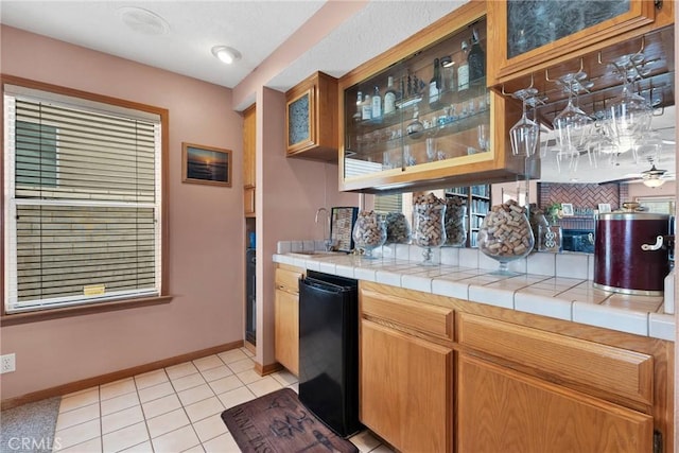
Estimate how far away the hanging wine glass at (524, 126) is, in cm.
130.9
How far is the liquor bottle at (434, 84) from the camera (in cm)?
184.5
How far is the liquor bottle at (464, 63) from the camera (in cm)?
166.6
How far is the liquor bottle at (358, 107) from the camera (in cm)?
227.9
